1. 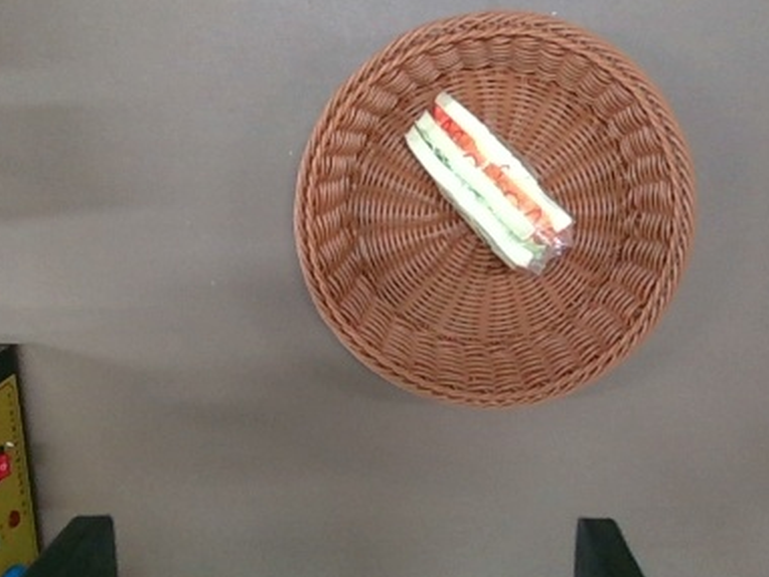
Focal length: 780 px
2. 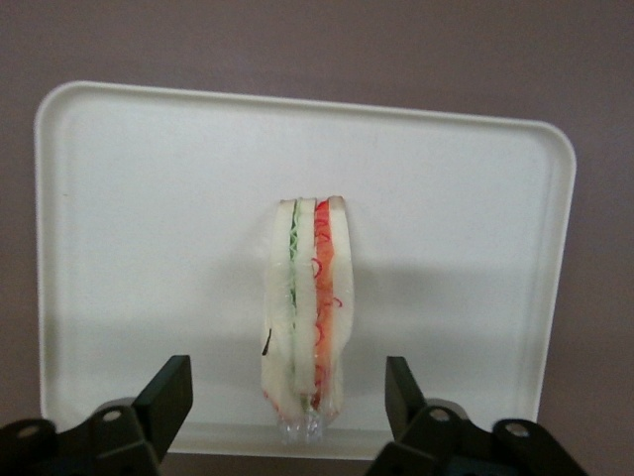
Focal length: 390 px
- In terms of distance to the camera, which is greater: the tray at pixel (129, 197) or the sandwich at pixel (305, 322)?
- The tray.
